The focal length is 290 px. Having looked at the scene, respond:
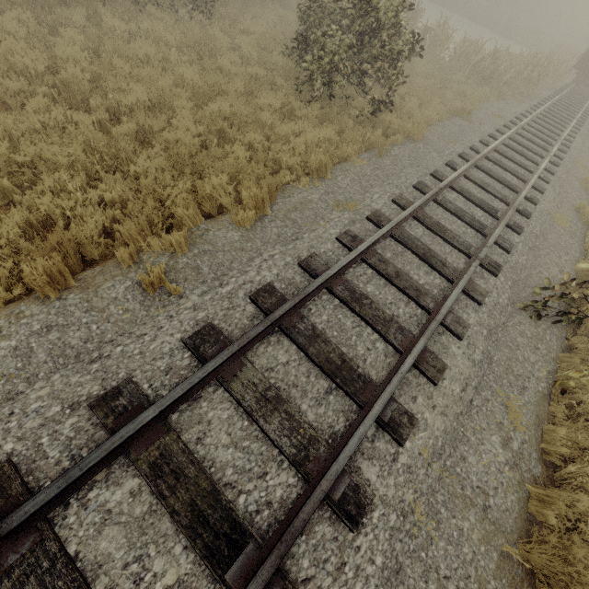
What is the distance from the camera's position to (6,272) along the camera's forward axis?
355 cm

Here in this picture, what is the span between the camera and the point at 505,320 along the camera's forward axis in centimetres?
511

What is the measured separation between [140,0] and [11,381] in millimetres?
13221

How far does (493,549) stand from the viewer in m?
3.09

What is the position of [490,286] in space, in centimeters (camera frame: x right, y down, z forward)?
(356, -14, 536)

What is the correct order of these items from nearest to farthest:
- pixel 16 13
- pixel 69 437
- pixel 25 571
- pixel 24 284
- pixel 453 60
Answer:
1. pixel 25 571
2. pixel 69 437
3. pixel 24 284
4. pixel 16 13
5. pixel 453 60

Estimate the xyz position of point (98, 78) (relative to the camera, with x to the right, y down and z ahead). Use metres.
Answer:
(-4.51, -4.97, 6.79)

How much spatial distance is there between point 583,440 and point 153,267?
6.26 metres

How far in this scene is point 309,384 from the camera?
340 cm

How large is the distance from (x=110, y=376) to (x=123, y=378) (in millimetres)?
119

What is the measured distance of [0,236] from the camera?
3.95 metres

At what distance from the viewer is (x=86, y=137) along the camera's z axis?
17.1 feet

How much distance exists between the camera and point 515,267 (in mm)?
5992

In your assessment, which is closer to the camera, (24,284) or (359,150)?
(24,284)

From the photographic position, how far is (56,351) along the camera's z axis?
3.05 m

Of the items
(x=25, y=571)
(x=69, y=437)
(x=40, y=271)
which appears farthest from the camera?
(x=40, y=271)

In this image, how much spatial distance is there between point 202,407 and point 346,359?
175cm

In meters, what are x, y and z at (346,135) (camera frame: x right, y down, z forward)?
(1.38, -4.22, 7.82)

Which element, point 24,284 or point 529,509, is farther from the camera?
point 24,284

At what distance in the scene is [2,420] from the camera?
255 cm

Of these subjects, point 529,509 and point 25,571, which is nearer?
point 25,571

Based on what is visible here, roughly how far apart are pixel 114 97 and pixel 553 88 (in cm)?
2696
